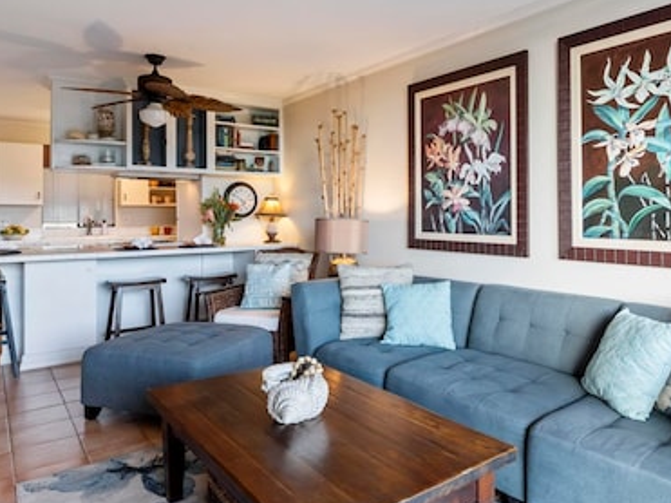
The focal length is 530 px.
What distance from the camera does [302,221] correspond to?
17.8ft

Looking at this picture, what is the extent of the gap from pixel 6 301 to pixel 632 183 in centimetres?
436

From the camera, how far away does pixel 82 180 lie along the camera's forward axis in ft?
23.2

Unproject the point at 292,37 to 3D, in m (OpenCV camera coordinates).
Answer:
(-0.30, -1.51, 3.61)

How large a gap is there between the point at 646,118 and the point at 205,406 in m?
2.41

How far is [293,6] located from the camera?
3044 mm

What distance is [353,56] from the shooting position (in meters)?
4.04

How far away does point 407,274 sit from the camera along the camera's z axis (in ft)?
11.7

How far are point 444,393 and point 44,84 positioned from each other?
4.58 m

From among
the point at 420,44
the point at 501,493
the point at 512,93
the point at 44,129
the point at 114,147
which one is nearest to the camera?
the point at 501,493

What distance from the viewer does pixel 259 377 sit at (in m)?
2.51

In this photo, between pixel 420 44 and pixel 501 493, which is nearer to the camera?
pixel 501 493

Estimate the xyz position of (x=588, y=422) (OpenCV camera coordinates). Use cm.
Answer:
(95, 63, 199)

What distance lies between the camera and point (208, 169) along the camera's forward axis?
5271mm

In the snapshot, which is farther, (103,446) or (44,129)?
(44,129)

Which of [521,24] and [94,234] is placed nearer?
[521,24]

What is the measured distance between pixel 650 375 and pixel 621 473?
475 millimetres

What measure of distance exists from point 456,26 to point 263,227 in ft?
10.6

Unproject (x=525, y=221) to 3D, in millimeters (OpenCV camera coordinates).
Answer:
(1146, -185, 3106)

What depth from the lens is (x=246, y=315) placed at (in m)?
4.03

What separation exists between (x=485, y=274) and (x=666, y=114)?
1.44 metres

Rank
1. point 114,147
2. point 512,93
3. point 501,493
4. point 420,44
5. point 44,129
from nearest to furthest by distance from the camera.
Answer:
point 501,493 → point 512,93 → point 420,44 → point 114,147 → point 44,129

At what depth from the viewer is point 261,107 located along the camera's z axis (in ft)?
18.3
